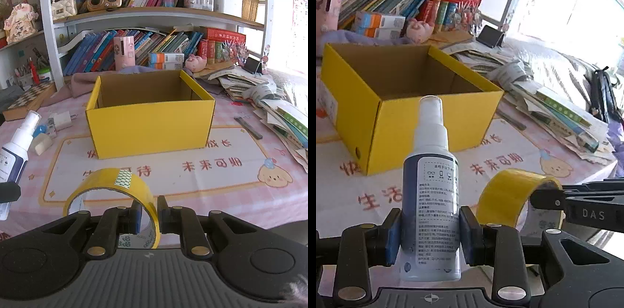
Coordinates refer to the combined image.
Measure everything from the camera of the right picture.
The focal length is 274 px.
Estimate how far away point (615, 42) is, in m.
2.15
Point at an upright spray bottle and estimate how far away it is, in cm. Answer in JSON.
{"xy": [431, 188], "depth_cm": 13.2}
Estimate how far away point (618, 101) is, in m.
2.10
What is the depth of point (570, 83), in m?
1.52
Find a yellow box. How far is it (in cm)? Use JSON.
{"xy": [403, 100], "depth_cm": 32.2}
